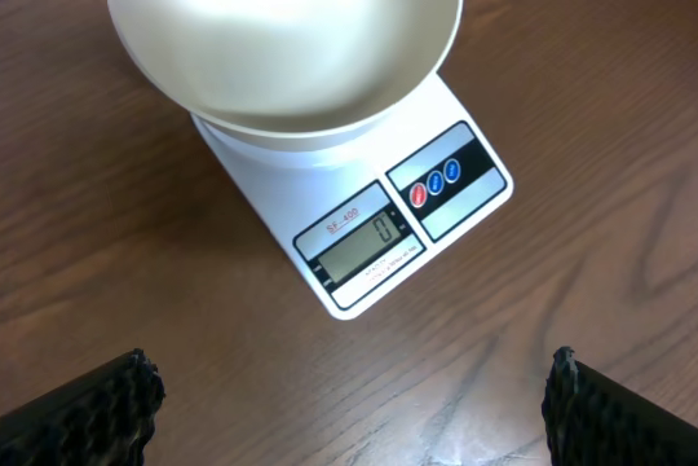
how far left or right do the fingers have to go to be in line with the scale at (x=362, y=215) -> Probably 0.5cm right.
Along the tool's pointing axis, how far past the tip is the scale? -> That'd be 17.1cm.
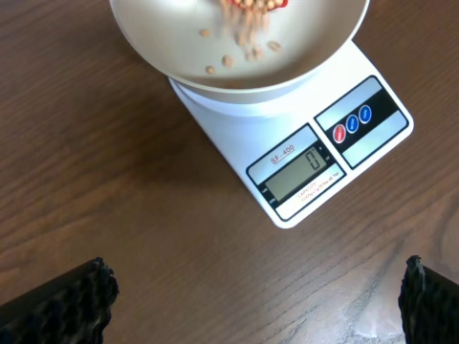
how far left or right do the fingers have to go to be in line with the scale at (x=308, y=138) -> Probably 4.1cm right.
Along the tool's pointing axis, how far past the tip is the scale? -> That'd be 17.7cm.
